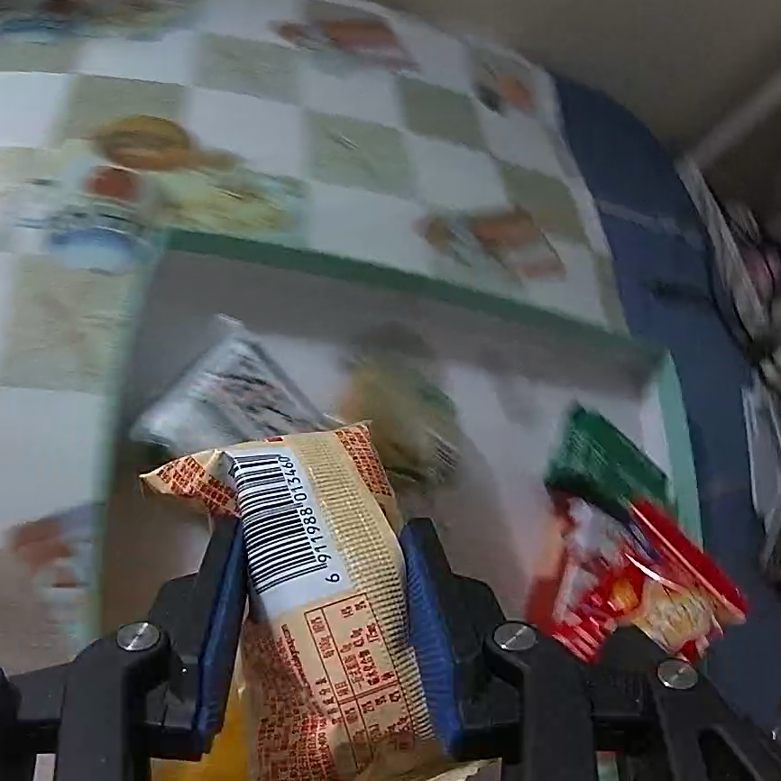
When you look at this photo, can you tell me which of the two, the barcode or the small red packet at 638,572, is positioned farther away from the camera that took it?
The small red packet

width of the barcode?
1.6 cm

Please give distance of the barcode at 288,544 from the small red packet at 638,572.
16.4 cm

